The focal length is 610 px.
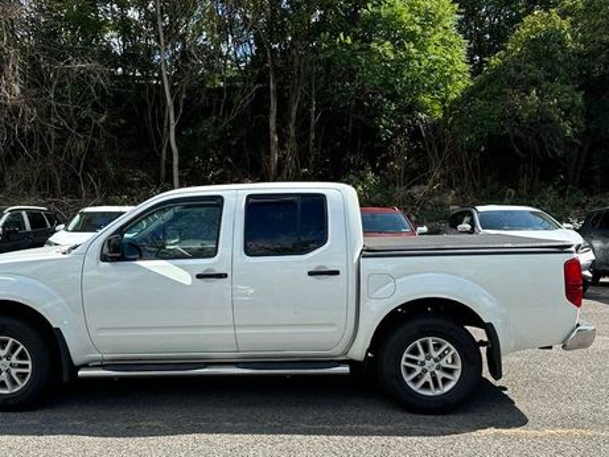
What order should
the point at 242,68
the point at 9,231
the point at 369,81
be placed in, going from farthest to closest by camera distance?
the point at 242,68, the point at 369,81, the point at 9,231

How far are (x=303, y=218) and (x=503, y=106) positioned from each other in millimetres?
13739

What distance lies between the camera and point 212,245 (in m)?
5.07

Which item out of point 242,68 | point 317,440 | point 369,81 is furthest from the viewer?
point 242,68

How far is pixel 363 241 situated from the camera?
5574 mm

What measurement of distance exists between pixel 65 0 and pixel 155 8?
2.43 meters

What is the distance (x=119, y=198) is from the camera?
19252mm

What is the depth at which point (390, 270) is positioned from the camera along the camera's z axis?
5025mm

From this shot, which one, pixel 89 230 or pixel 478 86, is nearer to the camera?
pixel 89 230

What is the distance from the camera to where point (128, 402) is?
5283mm

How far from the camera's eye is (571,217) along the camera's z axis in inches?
745

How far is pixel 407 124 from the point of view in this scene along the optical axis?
21.1m

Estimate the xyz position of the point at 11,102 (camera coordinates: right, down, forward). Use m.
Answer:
(-7.99, -3.43, 16.38)

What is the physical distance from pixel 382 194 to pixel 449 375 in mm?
15384

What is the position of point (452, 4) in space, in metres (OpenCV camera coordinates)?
(4.77, -7.23, 20.27)

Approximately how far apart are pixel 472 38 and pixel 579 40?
5142 millimetres

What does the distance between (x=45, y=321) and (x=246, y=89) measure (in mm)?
15808

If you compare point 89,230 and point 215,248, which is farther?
point 89,230

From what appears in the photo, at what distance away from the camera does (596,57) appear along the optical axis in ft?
59.3

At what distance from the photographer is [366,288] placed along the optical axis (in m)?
5.01

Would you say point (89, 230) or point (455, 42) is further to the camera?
point (455, 42)

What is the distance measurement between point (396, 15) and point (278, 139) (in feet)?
19.2

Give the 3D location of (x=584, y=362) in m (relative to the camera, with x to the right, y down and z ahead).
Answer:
(3.02, 1.46, 6.68)
